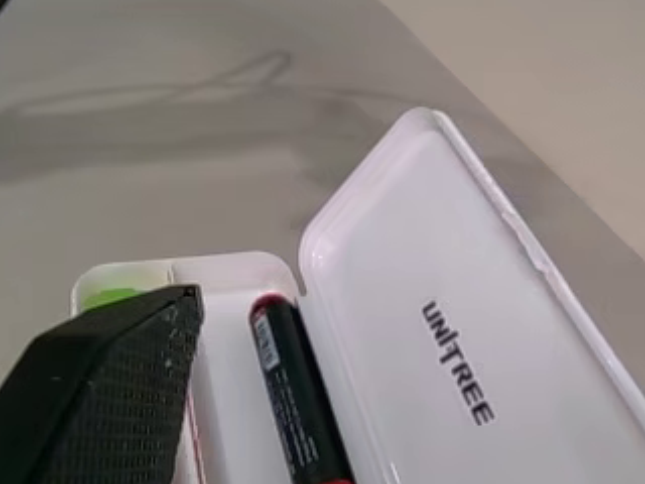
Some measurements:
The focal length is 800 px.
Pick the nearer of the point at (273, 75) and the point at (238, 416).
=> The point at (238, 416)
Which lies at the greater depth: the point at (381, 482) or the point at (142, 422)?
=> The point at (381, 482)
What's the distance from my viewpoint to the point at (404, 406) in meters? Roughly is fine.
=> Approximately 0.25 m
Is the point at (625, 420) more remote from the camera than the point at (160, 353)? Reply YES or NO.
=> YES
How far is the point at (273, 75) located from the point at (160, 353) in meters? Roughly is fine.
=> Approximately 0.43 m
